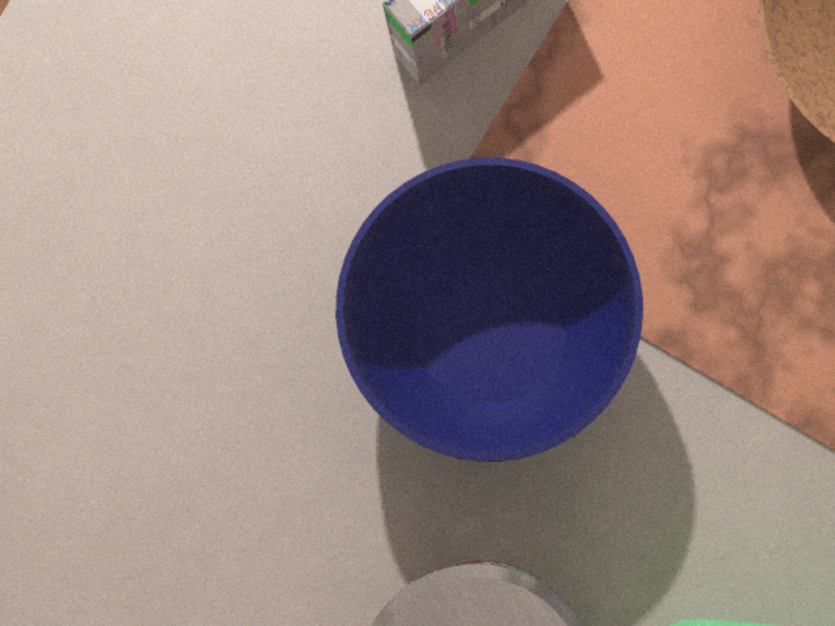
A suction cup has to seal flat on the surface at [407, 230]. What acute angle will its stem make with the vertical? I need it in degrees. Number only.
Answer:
65
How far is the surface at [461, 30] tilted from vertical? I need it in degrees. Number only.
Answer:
0
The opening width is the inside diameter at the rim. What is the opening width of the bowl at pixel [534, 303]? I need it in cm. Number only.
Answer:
10.1
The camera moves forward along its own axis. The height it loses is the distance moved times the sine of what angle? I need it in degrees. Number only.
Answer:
80
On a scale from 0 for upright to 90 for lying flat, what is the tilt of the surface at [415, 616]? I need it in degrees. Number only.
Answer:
90
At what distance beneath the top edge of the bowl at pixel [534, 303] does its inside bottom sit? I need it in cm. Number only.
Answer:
5.0
